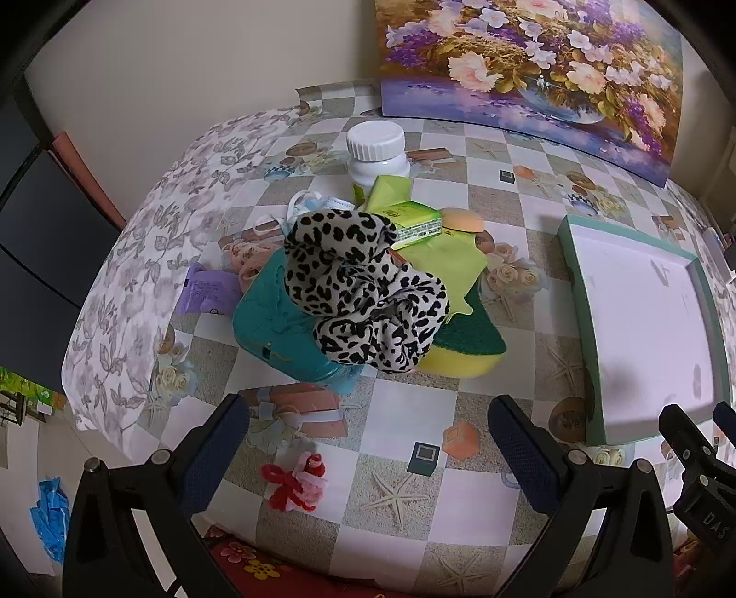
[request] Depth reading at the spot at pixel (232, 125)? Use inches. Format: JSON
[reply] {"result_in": 19.3}
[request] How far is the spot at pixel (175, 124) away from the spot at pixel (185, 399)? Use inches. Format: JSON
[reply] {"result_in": 32.9}
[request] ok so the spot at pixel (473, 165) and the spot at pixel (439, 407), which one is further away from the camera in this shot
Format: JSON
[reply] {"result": "spot at pixel (473, 165)"}
